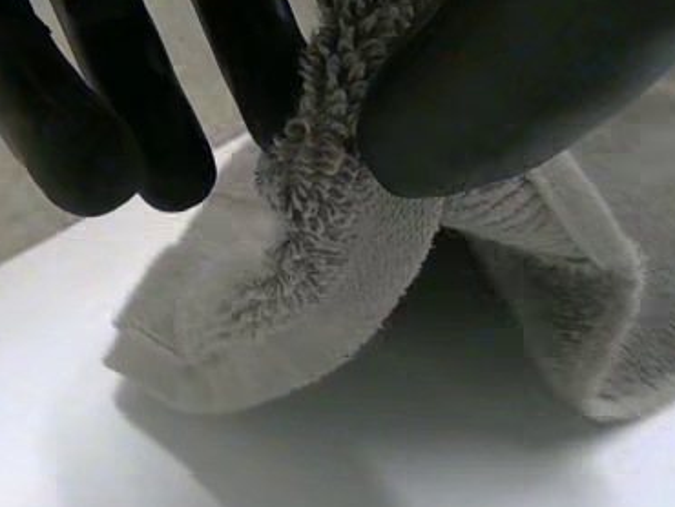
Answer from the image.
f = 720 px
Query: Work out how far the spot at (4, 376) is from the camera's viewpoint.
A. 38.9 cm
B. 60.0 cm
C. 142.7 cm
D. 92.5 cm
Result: A.
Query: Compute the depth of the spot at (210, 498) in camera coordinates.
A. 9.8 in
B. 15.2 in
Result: A.
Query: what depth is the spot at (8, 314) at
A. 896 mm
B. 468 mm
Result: B.
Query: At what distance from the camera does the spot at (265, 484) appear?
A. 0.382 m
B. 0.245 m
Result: B.
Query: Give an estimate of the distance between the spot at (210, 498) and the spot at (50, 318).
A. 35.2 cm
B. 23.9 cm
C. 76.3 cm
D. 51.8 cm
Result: B.
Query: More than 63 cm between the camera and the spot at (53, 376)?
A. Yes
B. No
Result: B.
